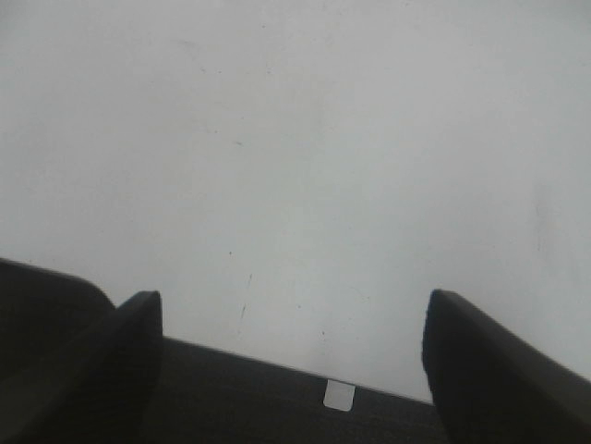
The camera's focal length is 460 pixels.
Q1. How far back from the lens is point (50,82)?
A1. It's 40.3 centimeters away.

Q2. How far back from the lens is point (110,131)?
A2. It's 39.1 centimeters away.

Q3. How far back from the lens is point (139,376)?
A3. It's 10.3 centimeters away.

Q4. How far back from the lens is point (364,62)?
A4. It's 44.7 centimeters away.

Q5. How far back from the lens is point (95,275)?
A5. It's 34.6 centimeters away.

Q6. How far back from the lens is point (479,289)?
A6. It's 37.0 centimeters away.

